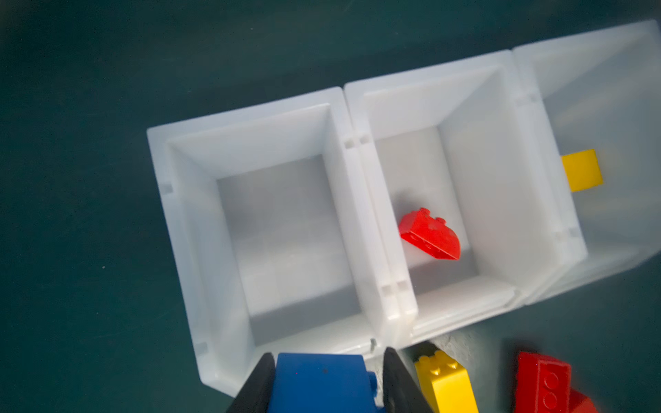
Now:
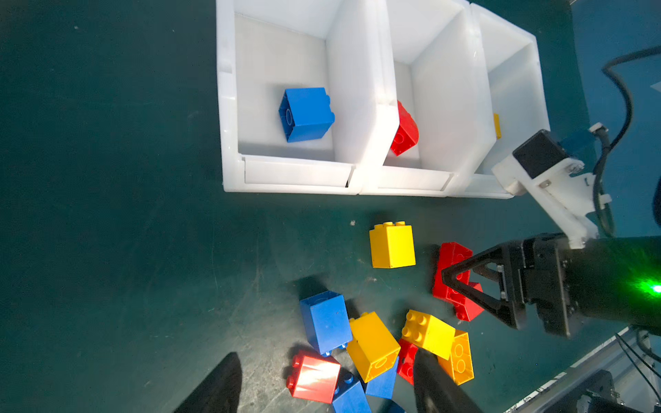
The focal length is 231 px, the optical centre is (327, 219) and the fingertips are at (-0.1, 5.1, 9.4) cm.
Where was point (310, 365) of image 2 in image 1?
out of view
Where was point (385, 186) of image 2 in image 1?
[422, 333]
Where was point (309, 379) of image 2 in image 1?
out of view
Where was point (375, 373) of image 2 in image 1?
out of view
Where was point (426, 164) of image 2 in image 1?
[482, 260]
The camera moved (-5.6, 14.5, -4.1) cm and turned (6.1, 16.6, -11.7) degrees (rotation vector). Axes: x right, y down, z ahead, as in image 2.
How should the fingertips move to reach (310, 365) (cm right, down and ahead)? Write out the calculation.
Match in image 1: out of view, so can't triangulate
Depth: about 20.0 cm
Right of the camera: about -1.5 cm
Down from the camera: about 11.7 cm
Offset = (right, down, depth) - fingertips = (-1.5, 11.7, 20.0) - (-0.1, 5.1, 9.4) = (-1.4, 6.6, 10.6) cm
Would closing now pinch that exact spot? no
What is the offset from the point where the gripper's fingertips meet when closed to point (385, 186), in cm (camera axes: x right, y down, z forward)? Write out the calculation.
Match in image 1: (422, 333)
Lens distortion: small
Without the rotation = (422, 333) rotated by (-6.1, -16.6, 11.7) degrees = (327, 368)
Disparity in y = 368 - 186 = 182 px
Pixels from centre = 368 - 219 = 149 px
Depth = (focal length * move down - pixels from centre * move ahead) / disparity = (231 * 14.5 - 149 * (-4.1)) / 182 = (3349.5 - (-610.9)) / 182 = 3960.4 / 182 = 21.8 cm
Right of the camera: about 5.4 cm
Down from the camera: about -2.9 cm
Offset = (right, down, depth) - fingertips = (5.4, -2.9, 21.8) - (-0.1, 5.1, 9.4) = (5.5, -8.0, 12.4) cm
Would closing now pinch that exact spot? no
